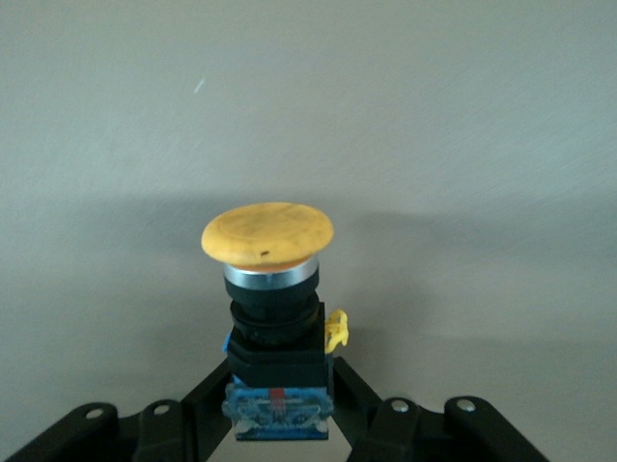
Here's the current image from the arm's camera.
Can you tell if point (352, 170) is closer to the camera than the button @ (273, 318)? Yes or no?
no
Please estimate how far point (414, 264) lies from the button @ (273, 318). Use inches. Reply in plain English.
The segment joining point (414, 264) and the button @ (273, 318) has a length of 3.9 inches.
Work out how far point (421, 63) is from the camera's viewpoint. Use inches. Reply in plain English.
Point (421, 63) sits 7.0 inches from the camera.
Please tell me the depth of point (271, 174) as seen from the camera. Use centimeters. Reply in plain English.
Point (271, 174) is at a depth of 19.7 centimeters.
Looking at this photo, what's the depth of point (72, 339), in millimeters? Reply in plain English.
From where the picture was taken, point (72, 339) is about 230 millimeters away.
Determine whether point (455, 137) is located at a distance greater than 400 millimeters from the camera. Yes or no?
no
